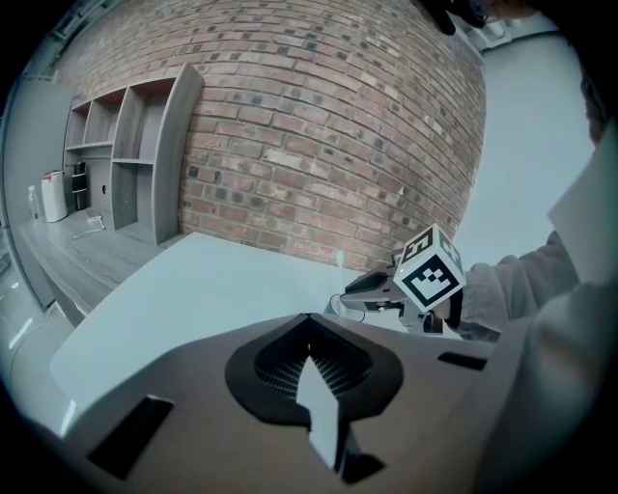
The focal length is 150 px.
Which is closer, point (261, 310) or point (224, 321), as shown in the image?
point (224, 321)

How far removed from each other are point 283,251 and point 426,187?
0.69m

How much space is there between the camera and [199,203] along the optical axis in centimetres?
45.6

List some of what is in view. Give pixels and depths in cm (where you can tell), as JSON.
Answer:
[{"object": "brick wall", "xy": [319, 146], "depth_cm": 42.9}, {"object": "clear cup", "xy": [335, 304]}]

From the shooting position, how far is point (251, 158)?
422 millimetres

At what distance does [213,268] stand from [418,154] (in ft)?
2.79

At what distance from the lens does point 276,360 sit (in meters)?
0.06

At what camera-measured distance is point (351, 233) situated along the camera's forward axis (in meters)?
0.57

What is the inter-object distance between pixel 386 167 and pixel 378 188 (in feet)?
0.29

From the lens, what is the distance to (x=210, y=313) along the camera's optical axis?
25.3cm

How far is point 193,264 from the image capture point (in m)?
0.35

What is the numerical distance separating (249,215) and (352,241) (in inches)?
16.40

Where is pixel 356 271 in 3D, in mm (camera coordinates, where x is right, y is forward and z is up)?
(220, 641, -120)

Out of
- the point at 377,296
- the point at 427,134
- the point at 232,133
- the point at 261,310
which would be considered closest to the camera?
the point at 377,296

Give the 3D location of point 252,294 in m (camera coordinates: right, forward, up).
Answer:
(-0.141, 0.344, -0.125)

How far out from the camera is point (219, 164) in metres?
0.41

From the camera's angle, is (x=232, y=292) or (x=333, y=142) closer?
(x=232, y=292)

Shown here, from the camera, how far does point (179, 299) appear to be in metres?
0.24
